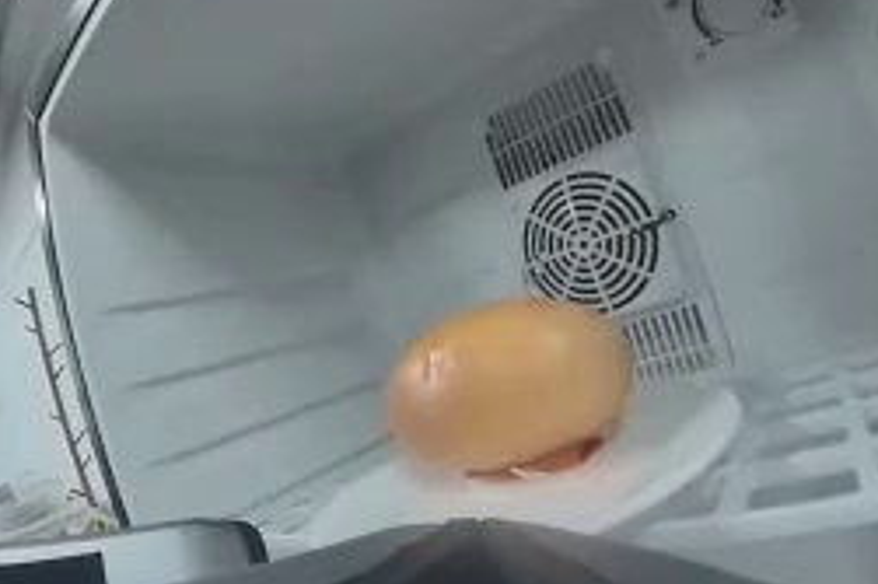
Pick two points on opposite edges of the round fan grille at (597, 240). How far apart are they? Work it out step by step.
Actual size ≈ 8.0 cm
Endpoints: (524, 222), (657, 255)
Size in the image = √((657 − 524)² + (255 − 222)²) = 137 px
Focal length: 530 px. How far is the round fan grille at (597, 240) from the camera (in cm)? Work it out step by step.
Depth = focal length × actual size / size in the image = 530 × 8.0 / 137 = 30.9 cm
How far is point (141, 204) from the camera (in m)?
0.266
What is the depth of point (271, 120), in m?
0.315
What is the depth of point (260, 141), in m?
0.331
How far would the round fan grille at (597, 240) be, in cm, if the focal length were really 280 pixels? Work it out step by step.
Depth = focal length × actual size / size in the image = 280 × 8.0 / 137 = 16.4 cm
